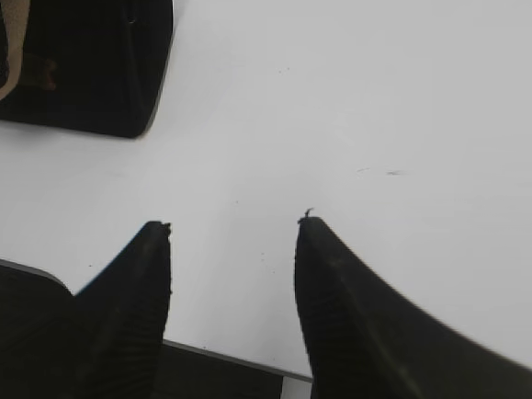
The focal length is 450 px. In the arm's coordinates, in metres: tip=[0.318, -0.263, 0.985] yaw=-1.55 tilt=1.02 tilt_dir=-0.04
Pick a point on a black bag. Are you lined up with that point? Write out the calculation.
Black bag: at (83, 40)
Spot straight below the gripper: (200, 383)
Error right in the picture ≈ -0.095 m
Error up in the picture ≈ 0.212 m
Picture right, in the arm's axes = (cos(yaw), sin(yaw)) = (cos(-1.55), sin(-1.55)) = (0.021, -1.000)
Picture up, in the arm's axes = (-sin(yaw), cos(yaw)) = (1.000, 0.021)
Move = error right * picture right + error up * picture up = -0.095 * (0.021, -1.000) + 0.212 * (1.000, 0.021) = (0.210, 0.099) m
New position = tip + move = (0.318, -0.263) + (0.210, 0.099) = (0.528, -0.164) m
Length of the move = sqrt(0.210^2 + 0.099^2) = 0.232 m
Lined up (within 0.02 m)? 0.232 >= 0.02, so no
